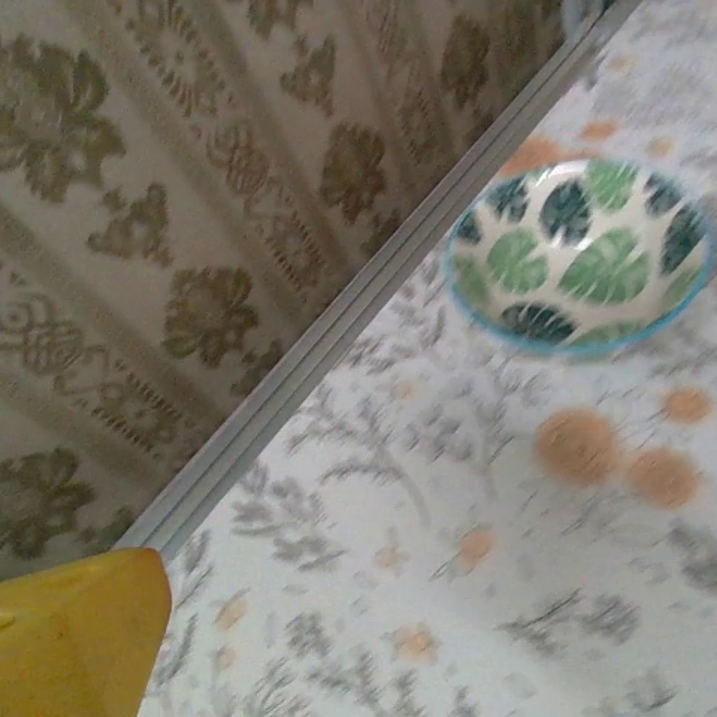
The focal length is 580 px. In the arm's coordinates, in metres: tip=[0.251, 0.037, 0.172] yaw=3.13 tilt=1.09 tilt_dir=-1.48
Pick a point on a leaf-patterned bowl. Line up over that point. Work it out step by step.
Leaf-patterned bowl: pixel (583, 253)
Spot straight below the gripper: (532, 691)
Error right in the image ≈ 0.049 m
Error up in the image ≈ 0.210 m
Image right, in the arm's axes = (cos(yaw), sin(yaw)) = (cos(3.13), sin(3.13)) = (-1.000, 0.012)
Image up, in the arm's axes = (-sin(yaw), cos(yaw)) = (-0.012, -1.000)
Move = error right × image right + error up × image up = 0.049 × (-1.000, 0.012) + 0.210 × (-0.012, -1.000) = (-0.052, -0.209) m
Goal = tip + move = (0.251, 0.037) + (-0.052, -0.209) = (0.199, -0.172) m
Length of the move = √((-0.052)² + (-0.209)²) = 0.215 m
Lined up before moving (within 0.02 m)? 0.215 ≥ 0.02, so no
